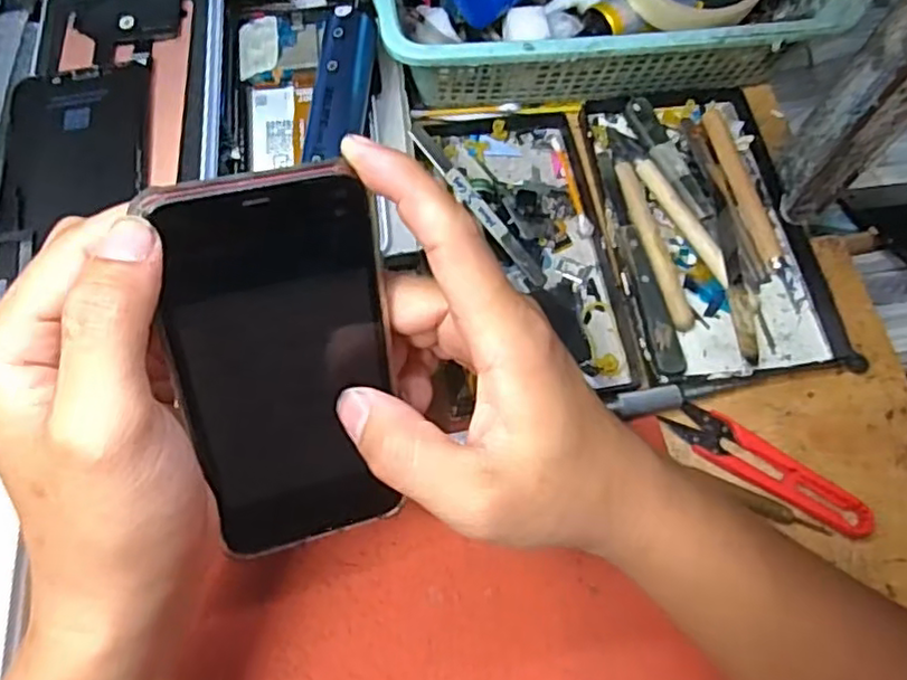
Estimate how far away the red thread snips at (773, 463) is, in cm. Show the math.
Edge pixels: (660, 415), (868, 537)
Real span parallel to the image plane ≈ 11.7 cm
Span in the image = √((868 − 660)² + (537 − 415)²) = 241 px
Focal length ≈ 690 px
Depth = focal length × real span / span in the image = 690 × 11.7 / 241 = 33.5 cm
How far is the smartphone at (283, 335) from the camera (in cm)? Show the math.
Edge pixels: (244, 173), (324, 533)
Real span parallel to the image plane ≈ 13.4 cm
Span in the image = √((324 − 244)² + (533 − 173)²) = 369 px
Depth = focal length × real span / span in the image = 690 × 13.4 / 369 = 25.1 cm
